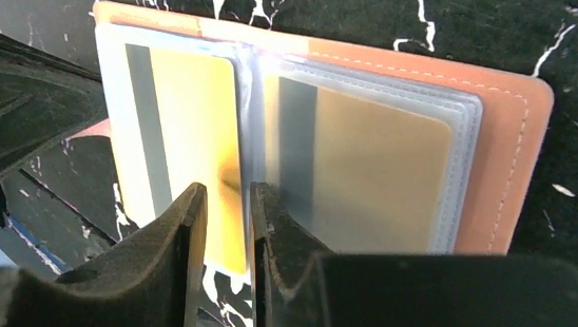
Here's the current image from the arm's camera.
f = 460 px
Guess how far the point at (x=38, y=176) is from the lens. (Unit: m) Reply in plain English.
The distance between the lens and the point at (x=38, y=176) is 0.281 meters.
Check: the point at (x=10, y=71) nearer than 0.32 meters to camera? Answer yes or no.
Yes.
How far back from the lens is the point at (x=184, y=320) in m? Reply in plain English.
From the viewpoint of this photo, the point at (x=184, y=320) is 0.114 meters away.
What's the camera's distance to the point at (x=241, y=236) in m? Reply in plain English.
From where the picture was taken, the point at (x=241, y=236) is about 0.167 meters away.
